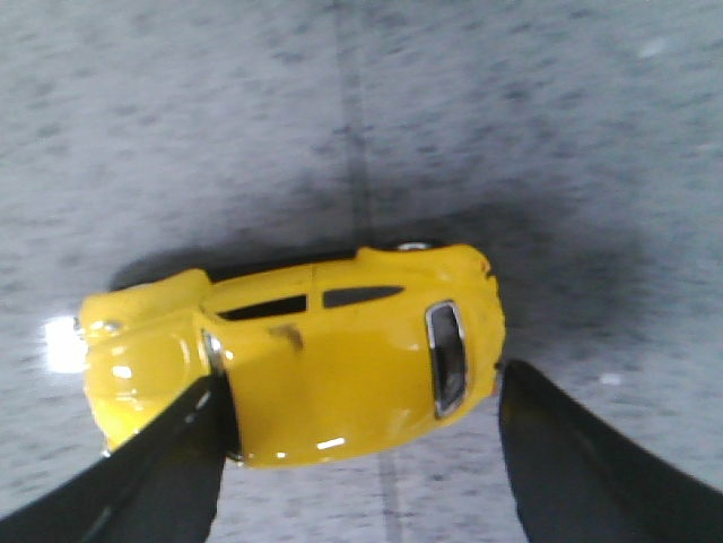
Seen from the camera, the spot at pixel (329, 299) lies at a depth of 11.2 centimetres.
The distance from the camera to the spot at pixel (480, 94) comes out to 14.3 centimetres.
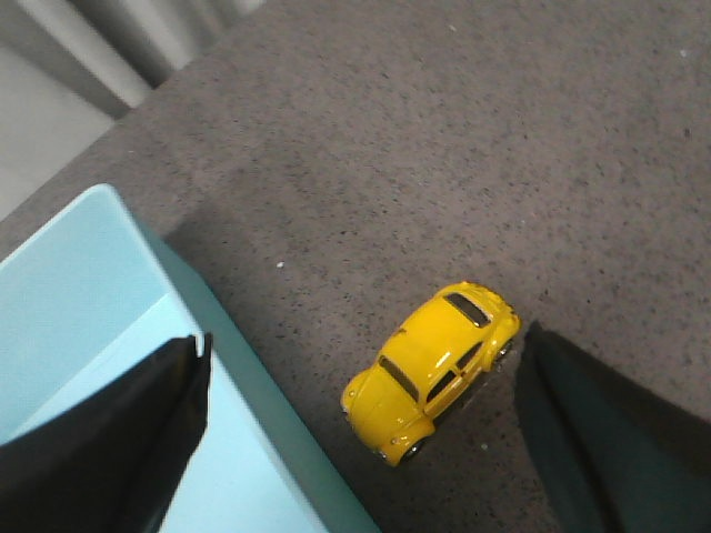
Seen from the camera, the spot at pixel (491, 161) lies at a depth of 35.7 centimetres.
The distance from the camera to the spot at pixel (564, 127) comes out to 35.0 centimetres.
